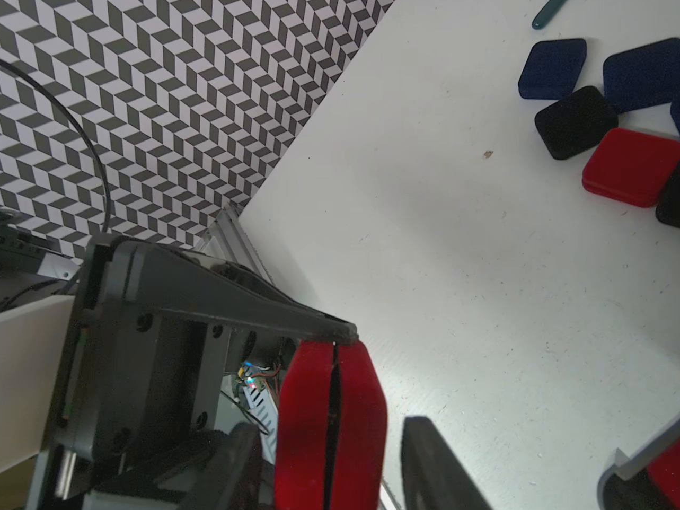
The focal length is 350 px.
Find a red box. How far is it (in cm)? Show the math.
Pixel: (626, 173)
Edges: (622, 201), (642, 133)
Size in pixels = √((642 − 622)² + (201 − 133)²) = 71 px
True size ≈ 6.3 cm
Depth = focal length × true size / size in pixels = 350 × 6.3 / 71 = 31.1 cm
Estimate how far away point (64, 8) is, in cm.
42.8
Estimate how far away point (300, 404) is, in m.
0.09
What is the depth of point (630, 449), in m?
0.27
